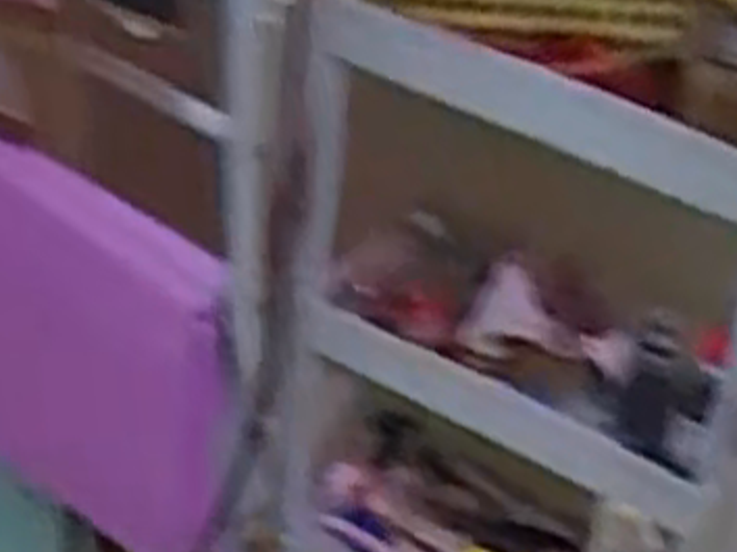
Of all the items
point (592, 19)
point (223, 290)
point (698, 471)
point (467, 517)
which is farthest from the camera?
point (467, 517)

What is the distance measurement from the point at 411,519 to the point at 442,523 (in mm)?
47

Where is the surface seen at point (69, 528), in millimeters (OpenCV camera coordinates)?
(-306, 258, 1590)

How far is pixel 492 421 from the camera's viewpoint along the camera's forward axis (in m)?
1.12

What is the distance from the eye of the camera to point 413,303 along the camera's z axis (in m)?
1.21

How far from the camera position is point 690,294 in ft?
3.98

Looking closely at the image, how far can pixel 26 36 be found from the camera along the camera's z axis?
1118mm

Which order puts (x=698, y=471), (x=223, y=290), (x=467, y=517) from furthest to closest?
(x=467, y=517) > (x=223, y=290) > (x=698, y=471)

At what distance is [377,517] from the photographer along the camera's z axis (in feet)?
4.27

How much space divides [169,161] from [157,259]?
99 mm

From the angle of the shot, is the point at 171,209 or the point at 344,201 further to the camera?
the point at 344,201

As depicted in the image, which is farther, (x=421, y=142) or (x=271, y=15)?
(x=421, y=142)

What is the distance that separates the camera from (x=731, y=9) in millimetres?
906

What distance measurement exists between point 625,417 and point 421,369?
0.15 metres

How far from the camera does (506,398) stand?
110.8 centimetres

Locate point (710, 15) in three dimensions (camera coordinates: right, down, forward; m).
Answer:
(0.204, -0.155, 0.919)

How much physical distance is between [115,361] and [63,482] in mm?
200

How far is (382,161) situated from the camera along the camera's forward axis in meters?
1.31

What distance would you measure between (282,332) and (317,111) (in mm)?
177

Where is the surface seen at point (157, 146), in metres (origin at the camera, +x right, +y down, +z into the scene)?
(-0.158, -0.096, 1.161)

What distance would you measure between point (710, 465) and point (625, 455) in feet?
0.20

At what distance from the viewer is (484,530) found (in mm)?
1337

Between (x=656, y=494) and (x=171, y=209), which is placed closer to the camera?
(x=656, y=494)
